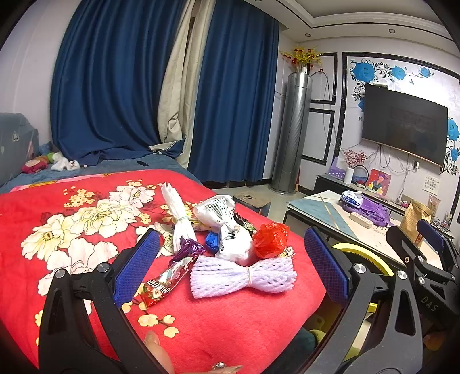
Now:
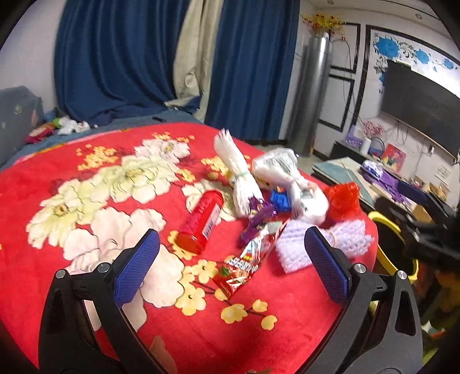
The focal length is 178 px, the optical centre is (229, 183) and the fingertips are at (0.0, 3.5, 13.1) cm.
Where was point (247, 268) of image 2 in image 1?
[161, 289]
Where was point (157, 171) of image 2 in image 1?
[121, 213]
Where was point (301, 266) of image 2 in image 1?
[207, 294]
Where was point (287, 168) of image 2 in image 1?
[219, 213]
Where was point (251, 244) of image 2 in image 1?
[167, 272]
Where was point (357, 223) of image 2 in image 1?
[280, 261]
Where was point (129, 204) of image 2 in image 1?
[95, 237]
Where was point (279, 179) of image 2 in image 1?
[212, 222]
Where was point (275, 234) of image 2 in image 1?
[184, 266]
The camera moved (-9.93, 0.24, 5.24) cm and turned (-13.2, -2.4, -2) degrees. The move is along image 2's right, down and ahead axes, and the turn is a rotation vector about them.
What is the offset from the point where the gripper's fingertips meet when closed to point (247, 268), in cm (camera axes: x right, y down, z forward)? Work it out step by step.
In image 1: (161, 289)
Lens distortion: too large to triangulate
Depth ≈ 15.6 cm
Right of the camera ≈ 1.7 cm
Down from the camera ≈ 8.2 cm
Offset = (right, down, depth) - fingertips = (1.7, 8.2, 15.6) - (0.0, 3.5, 13.1) = (1.7, 4.7, 2.5) cm
Would closing now pinch that exact spot? no
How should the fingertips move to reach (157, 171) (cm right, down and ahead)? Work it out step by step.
In image 1: (121, 213)
Lens distortion: too large to triangulate
Depth ≈ 31.3 cm
Right of the camera ≈ -13.5 cm
Down from the camera ≈ -2.3 cm
Offset = (right, down, depth) - fingertips = (-13.5, -2.3, 31.3) - (0.0, 3.5, 13.1) = (-13.5, -5.8, 18.2) cm
Would closing now pinch that exact spot? no
